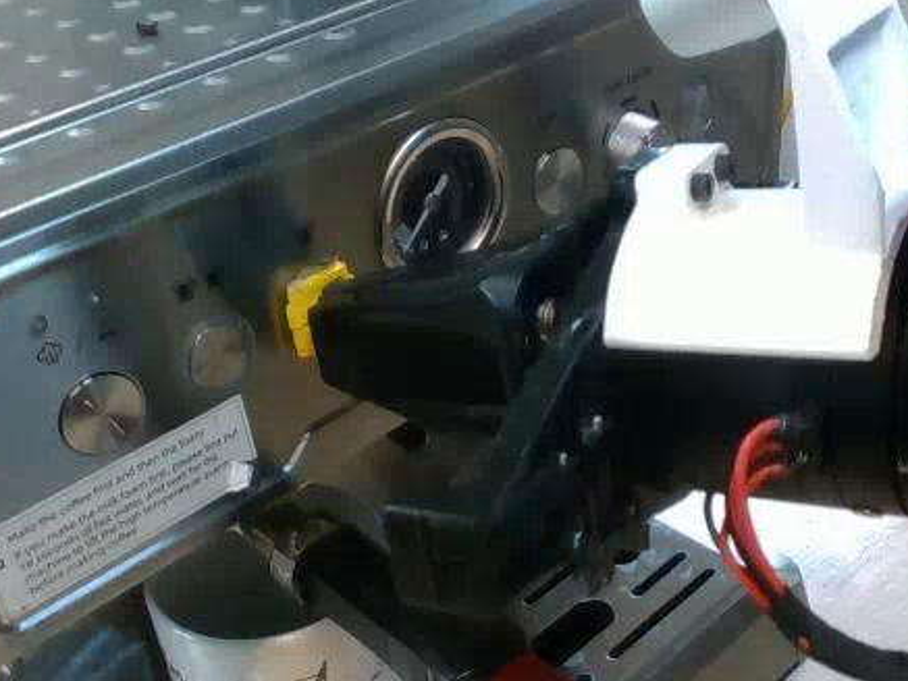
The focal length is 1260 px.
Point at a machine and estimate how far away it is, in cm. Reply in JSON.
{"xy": [28, 111], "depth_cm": 29.1}
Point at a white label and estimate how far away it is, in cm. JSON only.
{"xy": [123, 503], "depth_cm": 28.9}
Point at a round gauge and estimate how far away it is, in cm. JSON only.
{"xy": [441, 192], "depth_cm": 33.0}
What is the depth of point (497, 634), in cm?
32.2
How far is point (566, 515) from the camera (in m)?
0.249
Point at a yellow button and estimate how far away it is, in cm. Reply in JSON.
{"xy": [310, 297], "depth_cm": 30.3}
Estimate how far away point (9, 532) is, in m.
0.270
